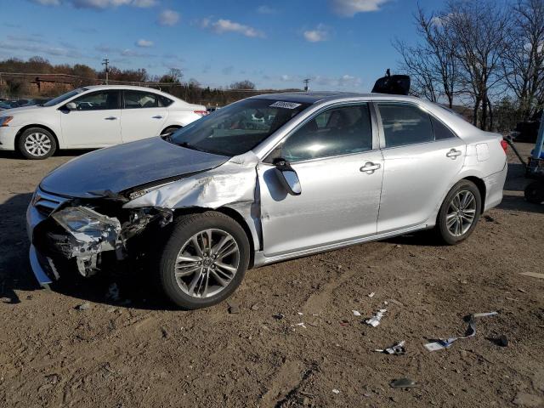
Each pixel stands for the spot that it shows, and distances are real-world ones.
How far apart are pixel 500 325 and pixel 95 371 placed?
9.53 feet

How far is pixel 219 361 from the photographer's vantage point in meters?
3.09

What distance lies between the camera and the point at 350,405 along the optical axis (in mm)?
2725

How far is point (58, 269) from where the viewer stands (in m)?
3.53

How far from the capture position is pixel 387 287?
4.32 meters

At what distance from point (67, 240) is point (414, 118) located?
3.50 meters

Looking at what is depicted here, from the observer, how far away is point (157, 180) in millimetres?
3615

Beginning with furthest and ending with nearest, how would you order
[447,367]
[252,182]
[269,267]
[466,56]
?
1. [466,56]
2. [269,267]
3. [252,182]
4. [447,367]

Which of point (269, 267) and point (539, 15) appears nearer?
point (269, 267)

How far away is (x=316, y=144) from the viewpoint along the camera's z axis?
4285mm

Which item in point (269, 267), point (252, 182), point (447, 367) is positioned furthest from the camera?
point (269, 267)

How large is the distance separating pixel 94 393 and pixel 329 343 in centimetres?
152

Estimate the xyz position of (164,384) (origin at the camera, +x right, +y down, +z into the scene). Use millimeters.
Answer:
(-625, 1050, 2848)

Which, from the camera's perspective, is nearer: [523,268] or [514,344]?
[514,344]

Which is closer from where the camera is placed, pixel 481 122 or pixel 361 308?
pixel 361 308

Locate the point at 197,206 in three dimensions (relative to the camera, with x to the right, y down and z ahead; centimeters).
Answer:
(-55, 2, 363)

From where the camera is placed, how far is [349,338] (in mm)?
3441

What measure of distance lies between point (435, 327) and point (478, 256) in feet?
6.17

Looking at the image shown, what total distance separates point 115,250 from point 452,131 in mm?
3686

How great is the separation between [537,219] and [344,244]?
376 cm

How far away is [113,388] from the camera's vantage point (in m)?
2.80

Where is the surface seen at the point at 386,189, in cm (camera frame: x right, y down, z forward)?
(107, -13, 459)

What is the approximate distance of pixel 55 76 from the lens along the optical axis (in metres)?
29.6
